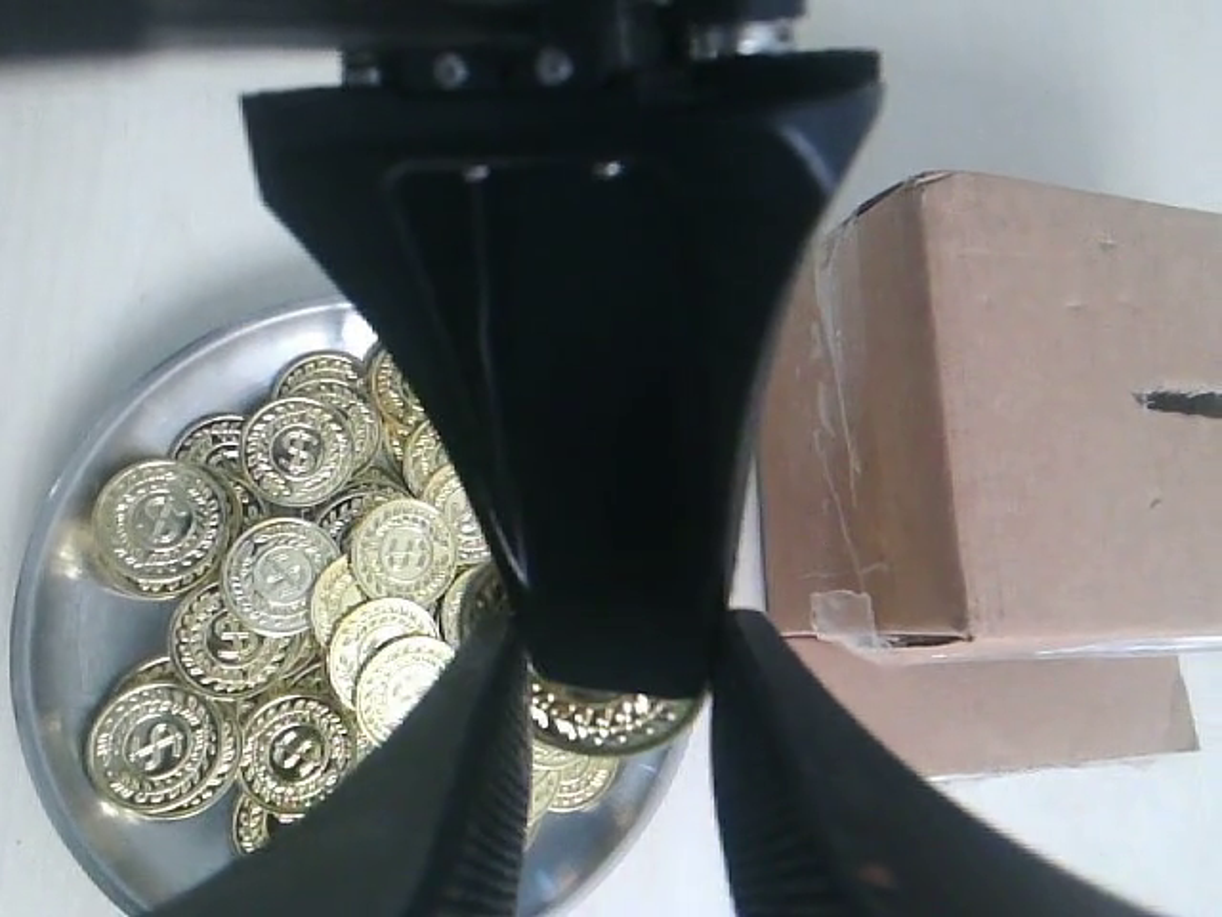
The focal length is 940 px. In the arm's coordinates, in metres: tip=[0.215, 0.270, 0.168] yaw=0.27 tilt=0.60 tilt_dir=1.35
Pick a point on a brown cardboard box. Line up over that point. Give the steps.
Brown cardboard box: at (978, 495)
Going straight down, the gripper lands at: (619, 684)
Error right in the image: about 0.139 m
Error up in the image: about 0.036 m
Image right, in the arm's axes = (cos(yaw), sin(yaw)) = (cos(0.27), sin(0.27)) = (0.964, 0.267)
Image up, in the arm's axes = (-sin(yaw), cos(yaw)) = (-0.267, 0.964)
Move = error right * image right + error up * image up = 0.139 * (0.964, 0.267) + 0.036 * (-0.267, 0.964) = (0.124, 0.072) m
New position = tip + move = (0.215, 0.270) + (0.124, 0.072) = (0.339, 0.342) m
Length of the move = sqrt(0.124^2 + 0.072^2) = 0.143 m
Lined up before the move (within 0.02 m)? 0.143 >= 0.02, so no
